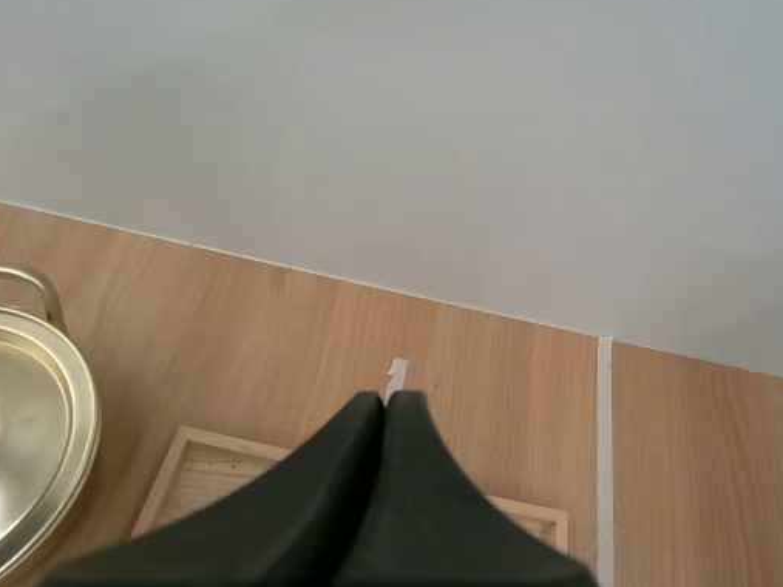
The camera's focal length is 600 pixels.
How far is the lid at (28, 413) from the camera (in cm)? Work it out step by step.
Real span ~ 15.9 cm
Edges: (28, 269), (28, 553)
Span in the image = 553 - 269 = 284 px
Distance from the camera = focal length * real span / span in the image = 600 * 15.9 / 284 = 33.6 cm
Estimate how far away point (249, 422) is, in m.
0.418
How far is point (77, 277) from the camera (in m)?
0.457
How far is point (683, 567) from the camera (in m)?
0.409
